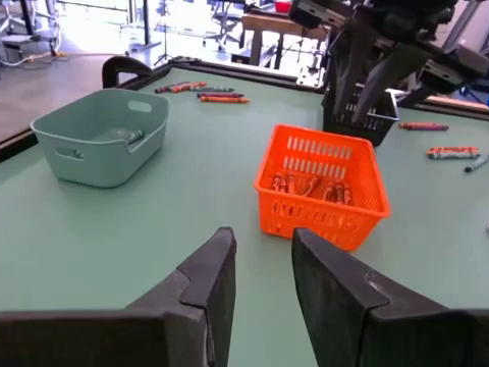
Q1. Tell me if the teal tray near (93, 158) is wider than 0.11 metres. Answer yes or no.
A1. Yes.

Q2. For this image, determine the depth of the orange basket near (308, 154). Report lengths in meters.
A2. About 0.424 metres.

Q3. So which is further, the teal tray near (93, 158) or the blue-grey crayon near (482, 158)?
A3. The blue-grey crayon.

Q4. Can you measure the blue-grey crayon near (482, 158) to the teal tray near (93, 158) in meters?
A4. About 0.578 metres.

